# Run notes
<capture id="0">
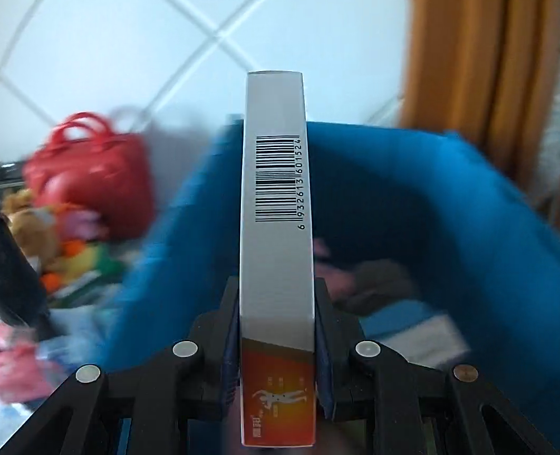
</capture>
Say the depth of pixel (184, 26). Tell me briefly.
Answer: Looks like 22.7 inches.
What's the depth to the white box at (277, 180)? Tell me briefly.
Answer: About 4.3 inches.
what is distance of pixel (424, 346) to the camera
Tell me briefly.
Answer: It's roughly 12.7 inches from the lens.
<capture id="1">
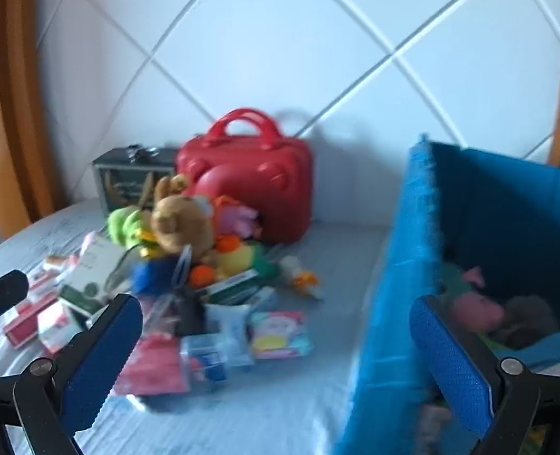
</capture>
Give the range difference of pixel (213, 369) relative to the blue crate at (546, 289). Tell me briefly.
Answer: About -2.8 inches.
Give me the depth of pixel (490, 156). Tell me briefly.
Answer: About 18.3 inches.
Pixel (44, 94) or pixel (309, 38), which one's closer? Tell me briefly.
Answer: Pixel (309, 38) is closest.
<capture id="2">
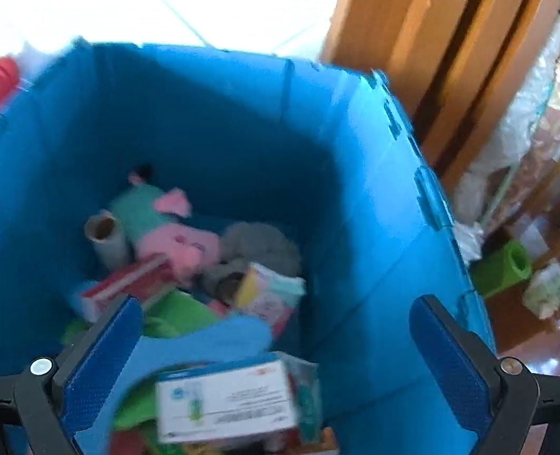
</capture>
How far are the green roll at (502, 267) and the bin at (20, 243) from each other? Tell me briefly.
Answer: Straight line: 48.9 inches.
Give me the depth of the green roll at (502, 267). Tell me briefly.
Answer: 36.8 inches from the camera.
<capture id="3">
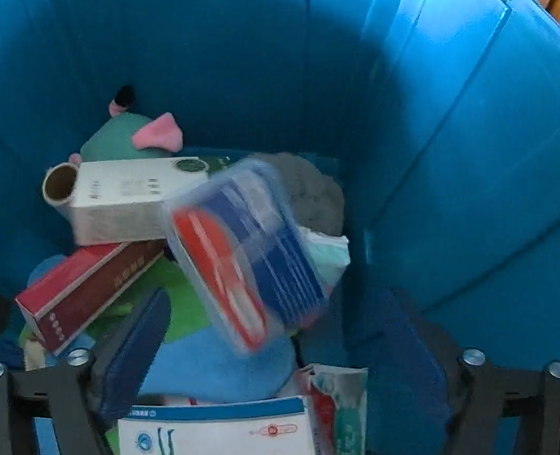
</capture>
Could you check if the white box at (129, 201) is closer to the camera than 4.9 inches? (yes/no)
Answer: no
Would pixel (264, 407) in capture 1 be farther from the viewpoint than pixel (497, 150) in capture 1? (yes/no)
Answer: no
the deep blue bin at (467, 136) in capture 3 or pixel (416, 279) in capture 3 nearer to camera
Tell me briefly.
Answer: Going with the deep blue bin at (467, 136) in capture 3.
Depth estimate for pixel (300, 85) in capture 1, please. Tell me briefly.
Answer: About 27.0 inches from the camera.
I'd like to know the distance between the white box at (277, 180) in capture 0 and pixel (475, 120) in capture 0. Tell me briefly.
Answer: approx 29.3 inches
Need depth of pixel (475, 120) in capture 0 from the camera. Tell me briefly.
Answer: About 25.2 inches.
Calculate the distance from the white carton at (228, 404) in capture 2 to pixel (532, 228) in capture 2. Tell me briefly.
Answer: Approximately 53.8 inches.
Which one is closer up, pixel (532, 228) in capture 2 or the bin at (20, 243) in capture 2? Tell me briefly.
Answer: The bin at (20, 243) in capture 2, I think.
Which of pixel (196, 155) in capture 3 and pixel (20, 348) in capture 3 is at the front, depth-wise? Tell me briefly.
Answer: It's pixel (20, 348) in capture 3.
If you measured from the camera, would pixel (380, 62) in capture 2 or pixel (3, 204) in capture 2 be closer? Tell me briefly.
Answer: Pixel (3, 204) in capture 2 is in front.
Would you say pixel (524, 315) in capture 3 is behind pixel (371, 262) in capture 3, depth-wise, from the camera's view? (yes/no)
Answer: no
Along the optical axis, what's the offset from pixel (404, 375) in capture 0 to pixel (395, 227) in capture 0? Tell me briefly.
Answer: Around 21.6 inches deeper.
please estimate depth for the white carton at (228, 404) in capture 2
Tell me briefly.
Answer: 9.6 inches or so.
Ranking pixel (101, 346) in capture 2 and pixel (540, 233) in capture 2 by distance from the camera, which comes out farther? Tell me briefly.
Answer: Pixel (540, 233) in capture 2 is the farther one.
